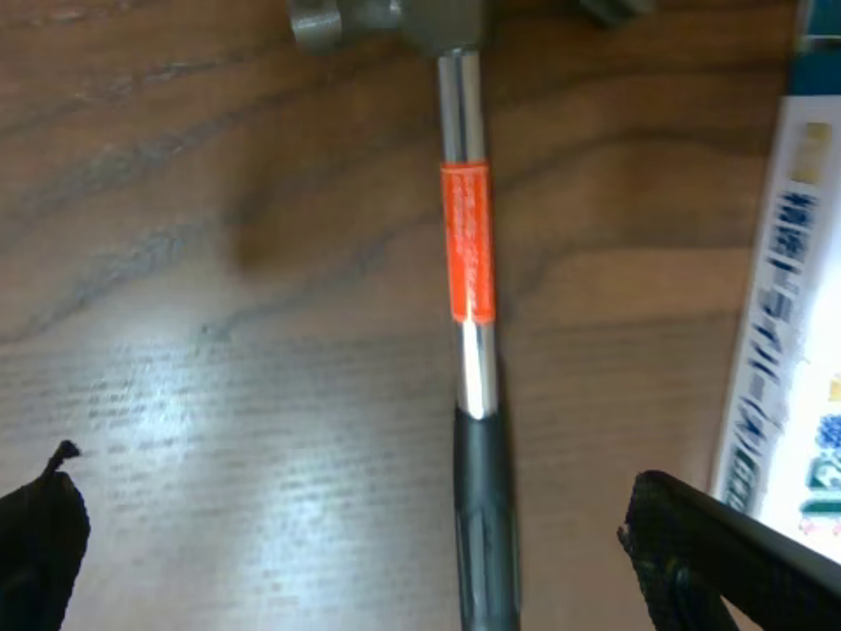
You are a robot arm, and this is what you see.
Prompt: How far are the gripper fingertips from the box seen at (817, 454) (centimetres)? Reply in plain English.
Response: The box seen at (817, 454) lies roughly 10.8 cm from the fingertips.

